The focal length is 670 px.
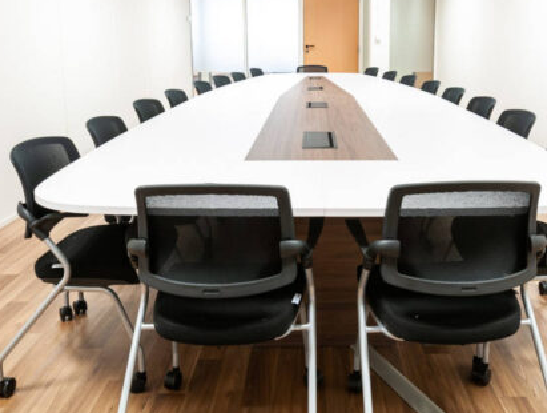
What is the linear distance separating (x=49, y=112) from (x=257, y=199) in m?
4.37

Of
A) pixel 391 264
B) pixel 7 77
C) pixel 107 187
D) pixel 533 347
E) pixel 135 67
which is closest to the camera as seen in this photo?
pixel 391 264

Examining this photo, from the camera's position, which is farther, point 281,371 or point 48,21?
point 48,21

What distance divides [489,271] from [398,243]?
1.00 feet

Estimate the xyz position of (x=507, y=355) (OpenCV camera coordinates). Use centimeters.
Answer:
(97, 62, 271)

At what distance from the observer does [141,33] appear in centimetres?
881

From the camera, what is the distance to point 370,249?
189cm

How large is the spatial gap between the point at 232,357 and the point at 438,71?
1032 cm

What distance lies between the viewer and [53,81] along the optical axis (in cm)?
586

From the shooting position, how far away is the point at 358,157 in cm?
272

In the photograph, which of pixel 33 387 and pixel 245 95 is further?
pixel 245 95

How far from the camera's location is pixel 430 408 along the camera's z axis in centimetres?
231

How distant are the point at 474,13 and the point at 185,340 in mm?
8838

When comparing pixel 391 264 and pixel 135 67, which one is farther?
pixel 135 67

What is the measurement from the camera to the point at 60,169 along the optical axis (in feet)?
8.72

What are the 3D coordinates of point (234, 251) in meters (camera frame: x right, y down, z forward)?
(-0.11, 0.13, 1.93)

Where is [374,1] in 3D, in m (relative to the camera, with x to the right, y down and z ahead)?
(1.80, -3.63, 11.82)

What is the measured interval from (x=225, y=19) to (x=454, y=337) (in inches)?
457

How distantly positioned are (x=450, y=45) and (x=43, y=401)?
10.0m

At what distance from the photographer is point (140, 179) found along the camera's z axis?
236 cm

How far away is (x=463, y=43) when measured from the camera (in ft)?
33.5

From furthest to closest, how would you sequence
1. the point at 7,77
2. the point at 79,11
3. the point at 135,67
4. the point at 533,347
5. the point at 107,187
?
the point at 135,67 > the point at 79,11 > the point at 7,77 > the point at 533,347 > the point at 107,187

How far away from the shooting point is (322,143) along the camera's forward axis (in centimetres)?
312
